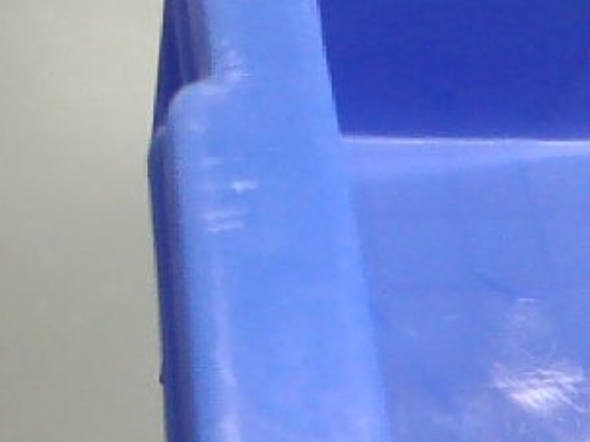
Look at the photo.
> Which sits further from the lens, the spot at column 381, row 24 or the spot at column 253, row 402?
Looks like the spot at column 381, row 24.
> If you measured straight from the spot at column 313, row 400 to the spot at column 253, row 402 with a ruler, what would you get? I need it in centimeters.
About 0.6 cm, straight-line.
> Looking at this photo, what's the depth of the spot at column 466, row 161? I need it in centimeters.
32.2 cm from the camera.
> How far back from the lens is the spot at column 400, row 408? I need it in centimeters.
Somewhere near 31.8 cm.
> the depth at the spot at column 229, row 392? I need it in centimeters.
Estimated at 9.3 cm.
